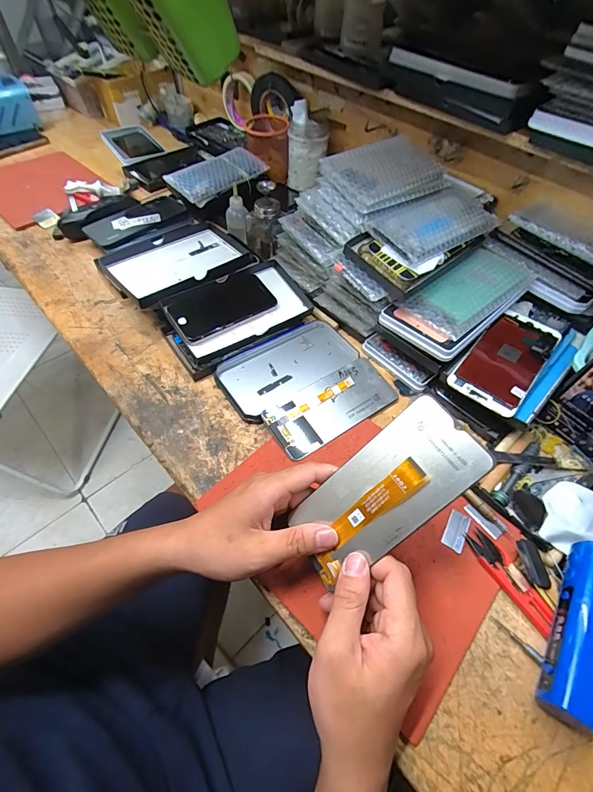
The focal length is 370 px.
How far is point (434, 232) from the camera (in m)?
0.456
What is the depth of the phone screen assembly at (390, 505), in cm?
27.9
